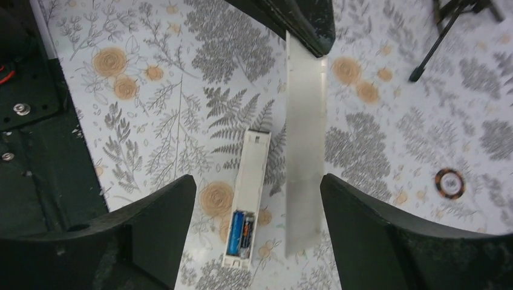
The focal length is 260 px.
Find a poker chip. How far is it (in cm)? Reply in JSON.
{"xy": [449, 182], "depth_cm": 33.2}
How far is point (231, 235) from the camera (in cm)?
27.5
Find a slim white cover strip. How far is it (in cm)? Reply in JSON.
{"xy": [305, 121], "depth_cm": 15.2}
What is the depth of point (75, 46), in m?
0.322
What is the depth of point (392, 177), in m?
0.328
